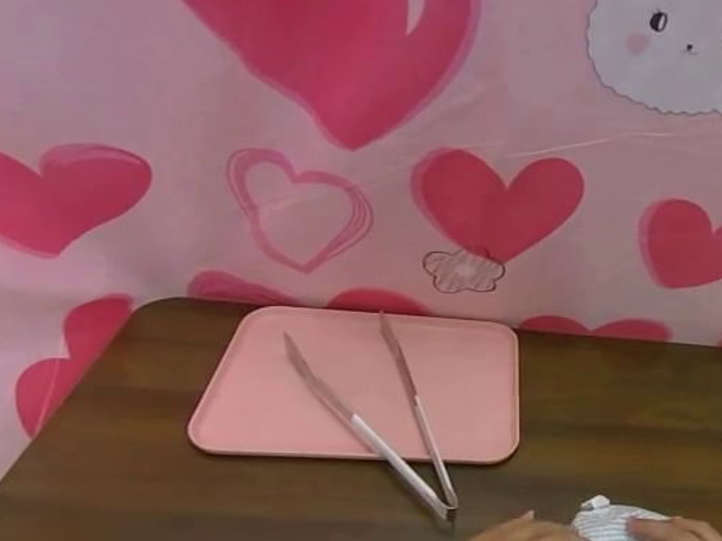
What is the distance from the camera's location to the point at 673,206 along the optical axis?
58.4cm

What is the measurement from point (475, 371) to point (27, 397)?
0.401m

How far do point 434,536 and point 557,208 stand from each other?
35.3 centimetres

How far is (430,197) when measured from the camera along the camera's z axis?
64.3 centimetres

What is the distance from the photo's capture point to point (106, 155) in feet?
2.186

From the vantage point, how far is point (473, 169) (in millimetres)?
605

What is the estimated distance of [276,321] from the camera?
76.6cm

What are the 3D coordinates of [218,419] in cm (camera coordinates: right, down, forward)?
(-12.7, 15.6, 67.1)

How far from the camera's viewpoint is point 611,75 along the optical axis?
0.510 meters

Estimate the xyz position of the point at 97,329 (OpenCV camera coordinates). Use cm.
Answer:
(-25.3, 6.8, 76.9)

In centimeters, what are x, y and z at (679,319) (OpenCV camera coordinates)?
(36.7, 6.1, 71.0)

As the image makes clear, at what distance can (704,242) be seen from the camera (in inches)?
23.77

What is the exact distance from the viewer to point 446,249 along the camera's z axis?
27.26 inches

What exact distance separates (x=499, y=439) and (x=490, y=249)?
21.6 cm

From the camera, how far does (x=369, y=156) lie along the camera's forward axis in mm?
626

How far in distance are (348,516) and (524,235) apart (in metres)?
0.335
